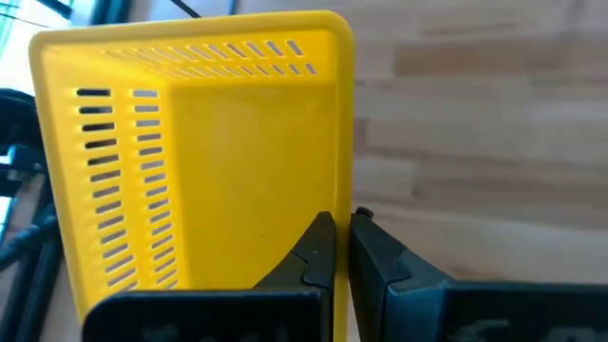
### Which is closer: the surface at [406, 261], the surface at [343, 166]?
The surface at [406, 261].

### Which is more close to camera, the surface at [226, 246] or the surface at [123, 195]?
The surface at [123, 195].

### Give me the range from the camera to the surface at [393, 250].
3.0 in.

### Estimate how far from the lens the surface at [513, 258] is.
9.6 in.

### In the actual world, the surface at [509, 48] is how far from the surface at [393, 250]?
11.4 in.

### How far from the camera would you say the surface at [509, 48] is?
11.0 in.

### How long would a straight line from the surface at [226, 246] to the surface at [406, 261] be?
4.8 in.

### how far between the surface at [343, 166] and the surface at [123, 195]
4.4 in.

